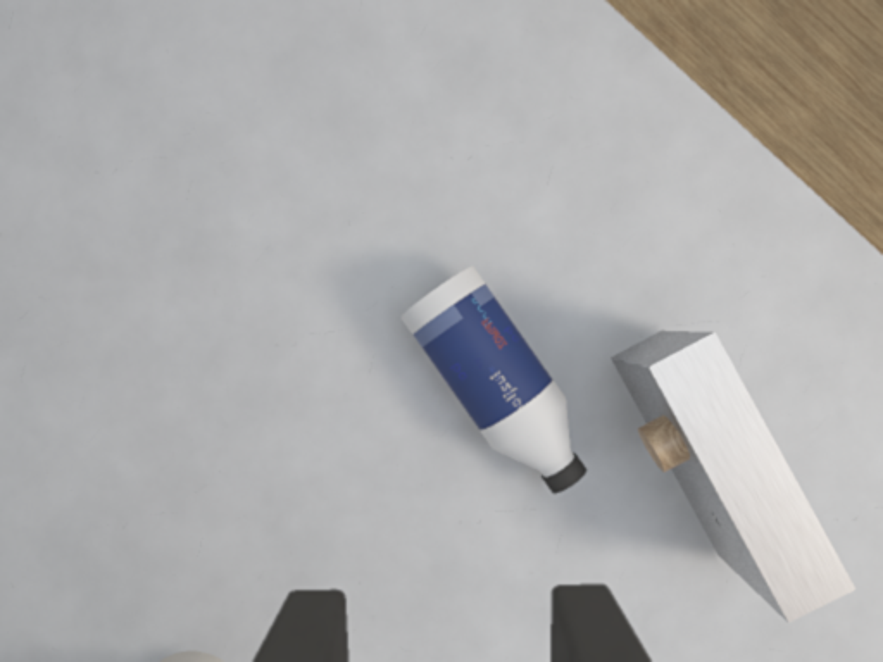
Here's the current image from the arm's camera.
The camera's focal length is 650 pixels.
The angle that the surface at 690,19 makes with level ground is 90 degrees.
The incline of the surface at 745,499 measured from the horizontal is 0 degrees.
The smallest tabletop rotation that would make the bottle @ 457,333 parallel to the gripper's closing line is 56 degrees.
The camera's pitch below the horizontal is 87 degrees.
